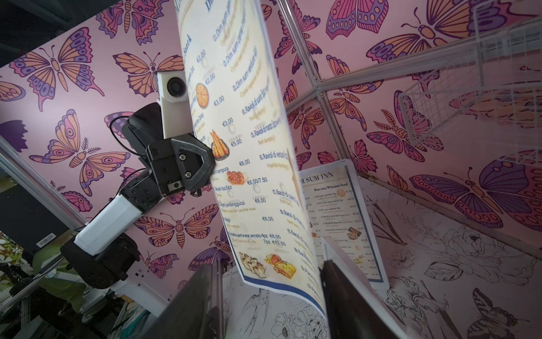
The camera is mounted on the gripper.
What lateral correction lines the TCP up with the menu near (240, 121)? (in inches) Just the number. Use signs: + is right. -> -0.8
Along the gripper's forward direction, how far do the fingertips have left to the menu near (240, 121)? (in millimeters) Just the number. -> 71
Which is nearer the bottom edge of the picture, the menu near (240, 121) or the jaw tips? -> the jaw tips
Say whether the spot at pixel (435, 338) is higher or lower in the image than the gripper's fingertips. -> lower
